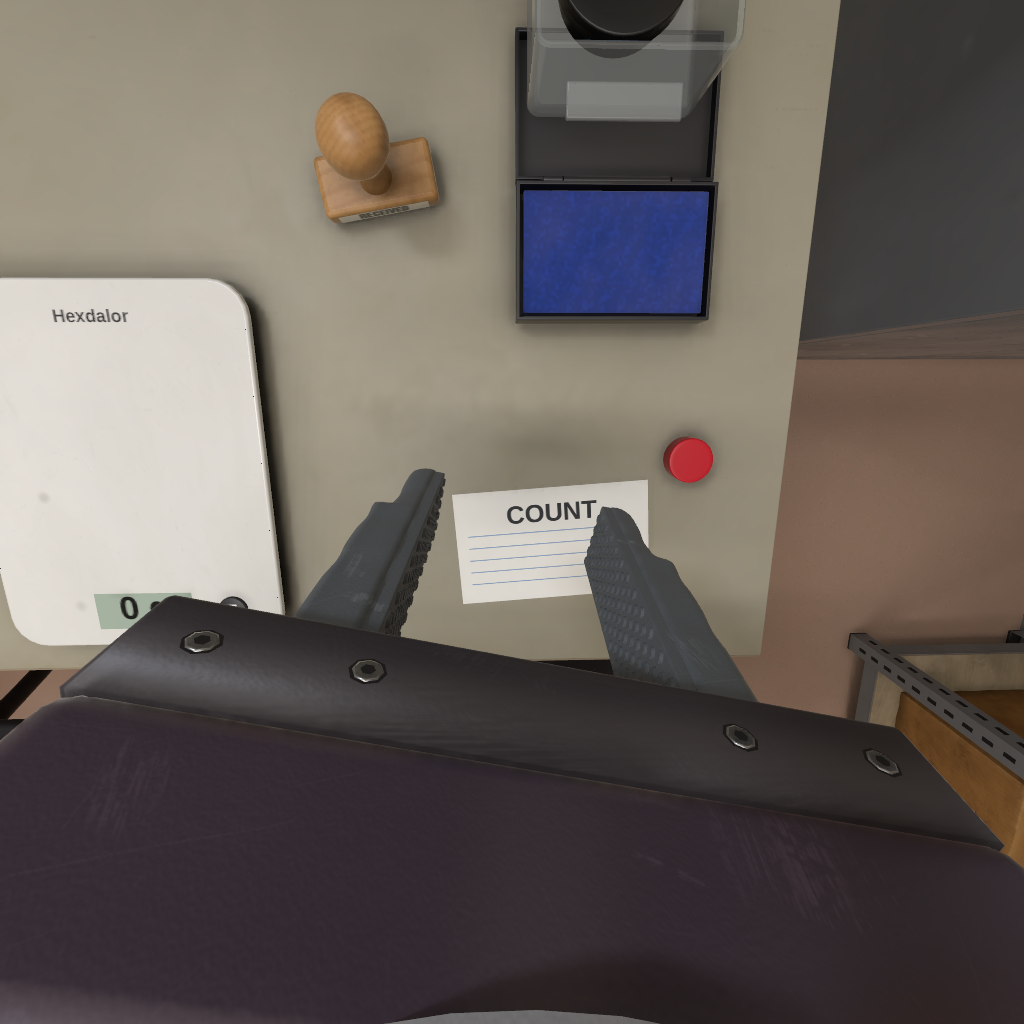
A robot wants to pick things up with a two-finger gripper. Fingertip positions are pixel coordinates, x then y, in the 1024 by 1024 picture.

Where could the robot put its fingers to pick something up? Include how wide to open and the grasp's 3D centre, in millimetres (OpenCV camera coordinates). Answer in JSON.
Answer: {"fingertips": [[668, 494], [701, 420]], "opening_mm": 50, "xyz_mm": [110, -34, 331]}

